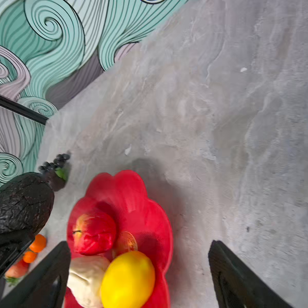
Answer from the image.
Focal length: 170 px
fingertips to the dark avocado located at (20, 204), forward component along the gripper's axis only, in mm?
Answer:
62 mm
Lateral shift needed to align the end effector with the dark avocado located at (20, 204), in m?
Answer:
0.108 m left
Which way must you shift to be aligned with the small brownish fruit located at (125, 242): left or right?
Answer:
left
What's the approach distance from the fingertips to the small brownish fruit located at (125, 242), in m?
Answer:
0.143 m
